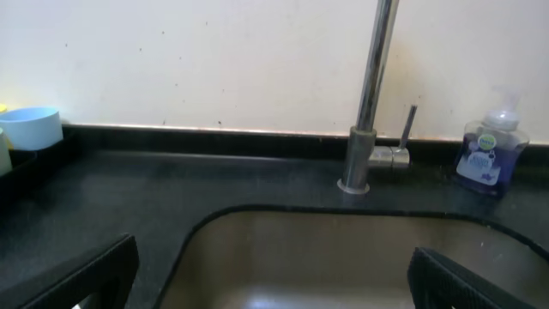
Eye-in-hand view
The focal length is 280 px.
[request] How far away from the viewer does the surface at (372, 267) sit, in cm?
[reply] Somewhere near 42.6 centimetres.
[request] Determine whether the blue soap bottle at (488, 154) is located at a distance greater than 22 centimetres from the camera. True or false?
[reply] True.
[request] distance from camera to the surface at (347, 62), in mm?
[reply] 444 millimetres from the camera.
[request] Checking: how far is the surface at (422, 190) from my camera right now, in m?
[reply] It's roughly 0.427 metres from the lens.
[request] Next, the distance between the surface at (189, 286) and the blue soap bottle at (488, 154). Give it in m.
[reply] Roughly 0.451 metres.
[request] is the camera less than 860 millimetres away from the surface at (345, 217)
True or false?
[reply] True.
